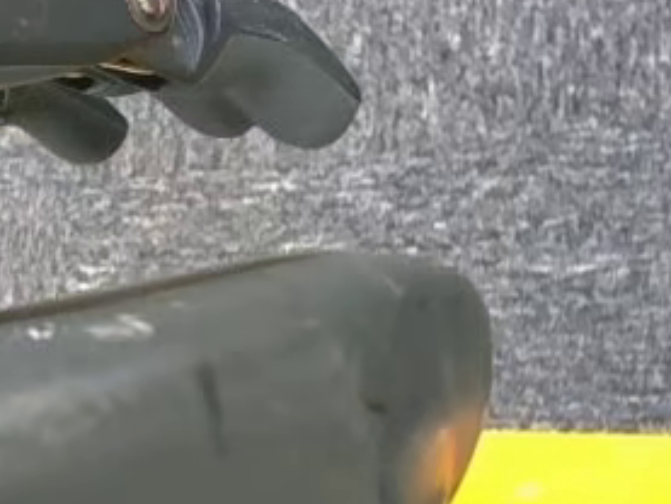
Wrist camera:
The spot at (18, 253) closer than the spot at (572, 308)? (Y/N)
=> N
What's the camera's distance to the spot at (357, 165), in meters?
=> 0.73
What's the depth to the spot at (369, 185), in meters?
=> 0.73
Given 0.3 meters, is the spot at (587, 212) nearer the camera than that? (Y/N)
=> N
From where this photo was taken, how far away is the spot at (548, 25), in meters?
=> 0.71
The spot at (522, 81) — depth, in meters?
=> 0.70
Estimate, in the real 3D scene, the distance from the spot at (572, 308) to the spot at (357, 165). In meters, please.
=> 0.17
